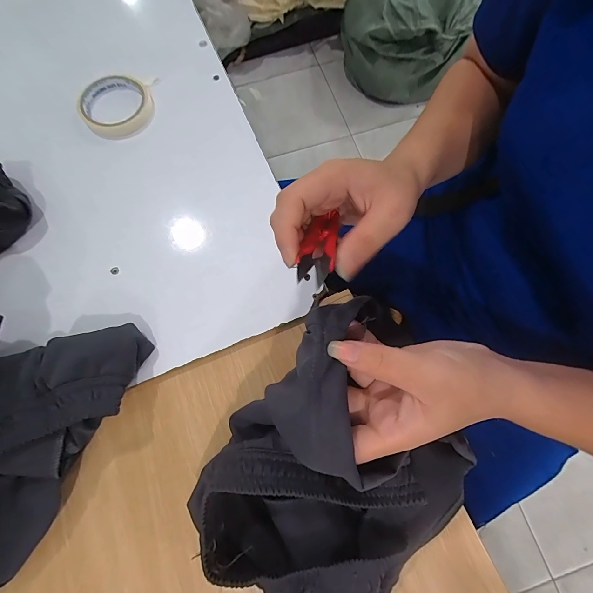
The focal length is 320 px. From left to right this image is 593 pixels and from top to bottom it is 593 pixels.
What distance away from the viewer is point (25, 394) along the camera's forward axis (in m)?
0.286

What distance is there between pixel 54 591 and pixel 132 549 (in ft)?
0.244

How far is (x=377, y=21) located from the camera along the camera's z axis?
1114 mm

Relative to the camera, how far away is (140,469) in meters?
0.321

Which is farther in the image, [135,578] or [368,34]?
[368,34]

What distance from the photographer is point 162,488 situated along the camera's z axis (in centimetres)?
31.6

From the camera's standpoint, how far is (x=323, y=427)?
18.8 cm

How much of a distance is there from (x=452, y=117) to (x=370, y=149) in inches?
43.60

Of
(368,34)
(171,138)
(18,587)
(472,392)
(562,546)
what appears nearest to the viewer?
(472,392)

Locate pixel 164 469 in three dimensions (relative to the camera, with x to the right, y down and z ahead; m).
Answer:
(-0.133, 0.174, 0.321)

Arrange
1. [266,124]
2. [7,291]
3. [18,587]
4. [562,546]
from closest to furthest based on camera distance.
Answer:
[18,587] < [7,291] < [562,546] < [266,124]

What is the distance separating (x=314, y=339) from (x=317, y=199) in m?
0.088

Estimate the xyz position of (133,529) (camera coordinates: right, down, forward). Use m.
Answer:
(-0.155, 0.222, 0.306)

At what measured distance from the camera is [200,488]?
278mm

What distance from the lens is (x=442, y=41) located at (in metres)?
1.145

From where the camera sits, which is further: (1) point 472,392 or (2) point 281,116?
(2) point 281,116

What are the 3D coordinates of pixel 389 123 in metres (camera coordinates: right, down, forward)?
(0.386, -0.718, 1.331)

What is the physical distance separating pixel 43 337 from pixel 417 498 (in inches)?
15.70

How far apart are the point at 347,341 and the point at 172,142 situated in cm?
48.8

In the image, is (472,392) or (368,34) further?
(368,34)

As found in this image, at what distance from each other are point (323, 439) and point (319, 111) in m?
1.467

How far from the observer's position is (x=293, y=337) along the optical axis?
0.353 meters

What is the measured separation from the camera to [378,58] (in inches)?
47.76
